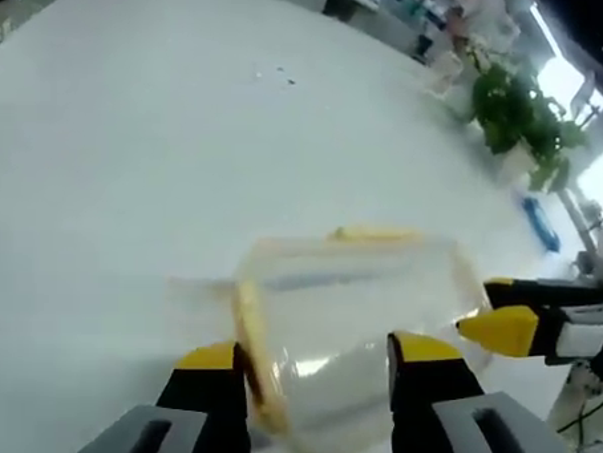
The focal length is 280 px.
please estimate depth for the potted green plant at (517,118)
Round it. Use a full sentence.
The potted green plant at (517,118) is at a depth of 19 inches.

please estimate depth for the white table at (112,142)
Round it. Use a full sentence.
The white table at (112,142) is at a depth of 8 inches.

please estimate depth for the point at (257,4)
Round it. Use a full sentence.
The point at (257,4) is at a depth of 22 inches.

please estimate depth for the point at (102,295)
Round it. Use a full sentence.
The point at (102,295) is at a depth of 5 inches.

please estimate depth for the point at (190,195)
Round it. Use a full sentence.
The point at (190,195) is at a depth of 8 inches.

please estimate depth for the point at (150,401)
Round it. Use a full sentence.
The point at (150,401) is at a depth of 5 inches.

